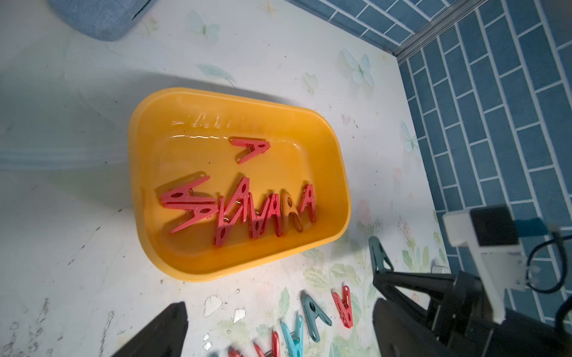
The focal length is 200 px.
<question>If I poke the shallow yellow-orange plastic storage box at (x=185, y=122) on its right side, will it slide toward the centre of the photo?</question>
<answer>no</answer>
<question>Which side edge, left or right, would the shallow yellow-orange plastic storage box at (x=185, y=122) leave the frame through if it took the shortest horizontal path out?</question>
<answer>left</answer>
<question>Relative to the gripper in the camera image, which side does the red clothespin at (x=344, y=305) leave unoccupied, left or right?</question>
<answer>left</answer>
